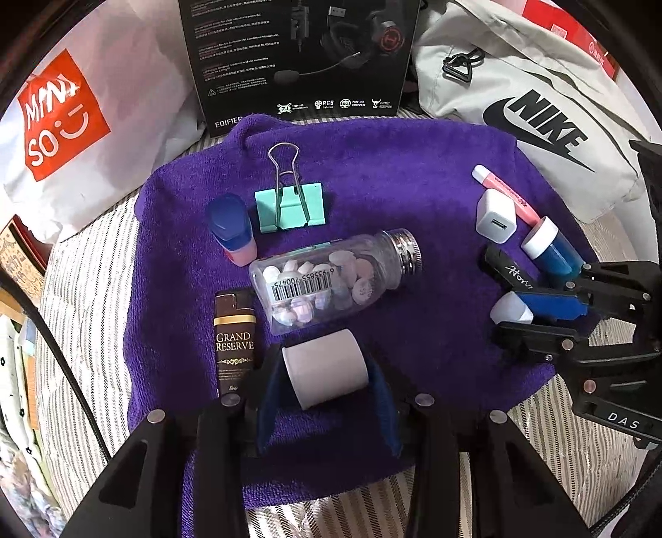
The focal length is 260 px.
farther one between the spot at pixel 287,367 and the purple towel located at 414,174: purple towel located at 414,174
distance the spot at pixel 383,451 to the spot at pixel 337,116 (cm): 29.0
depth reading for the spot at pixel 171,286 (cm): 12.5
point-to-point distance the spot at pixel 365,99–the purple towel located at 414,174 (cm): 11.4
